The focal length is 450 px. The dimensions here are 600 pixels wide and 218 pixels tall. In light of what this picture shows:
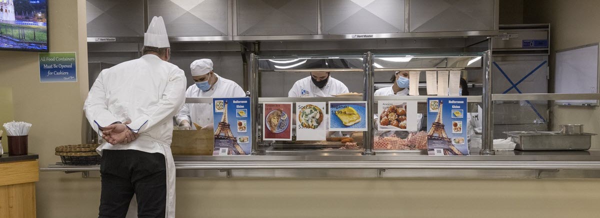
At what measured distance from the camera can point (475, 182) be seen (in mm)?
2824

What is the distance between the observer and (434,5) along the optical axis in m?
4.90

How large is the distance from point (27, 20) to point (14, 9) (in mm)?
92

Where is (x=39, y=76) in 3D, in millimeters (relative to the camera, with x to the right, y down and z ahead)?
(-1726, -215, 2953)

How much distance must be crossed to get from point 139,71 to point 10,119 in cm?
115

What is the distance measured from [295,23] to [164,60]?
2527mm

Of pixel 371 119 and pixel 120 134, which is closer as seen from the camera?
pixel 120 134

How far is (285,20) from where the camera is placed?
499cm

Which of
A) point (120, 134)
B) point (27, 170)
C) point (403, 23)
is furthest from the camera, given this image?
point (403, 23)

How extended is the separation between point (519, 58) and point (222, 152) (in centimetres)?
398

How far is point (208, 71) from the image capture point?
3982 millimetres

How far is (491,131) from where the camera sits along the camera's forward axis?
110 inches

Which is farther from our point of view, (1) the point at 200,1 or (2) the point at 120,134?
(1) the point at 200,1

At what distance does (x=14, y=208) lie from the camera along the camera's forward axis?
270 cm

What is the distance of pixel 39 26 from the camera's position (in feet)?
9.39

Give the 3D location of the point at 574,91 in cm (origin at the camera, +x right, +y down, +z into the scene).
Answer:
(301, -19, 489)

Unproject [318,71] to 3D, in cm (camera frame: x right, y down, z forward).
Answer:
(12, -24, 280)

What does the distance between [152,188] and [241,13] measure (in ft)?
9.77

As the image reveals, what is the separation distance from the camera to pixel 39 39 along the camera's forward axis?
288 centimetres

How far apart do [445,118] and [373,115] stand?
45cm

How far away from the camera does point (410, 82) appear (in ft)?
9.37

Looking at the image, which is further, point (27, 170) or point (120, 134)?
point (27, 170)

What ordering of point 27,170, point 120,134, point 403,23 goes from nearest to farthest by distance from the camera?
1. point 120,134
2. point 27,170
3. point 403,23
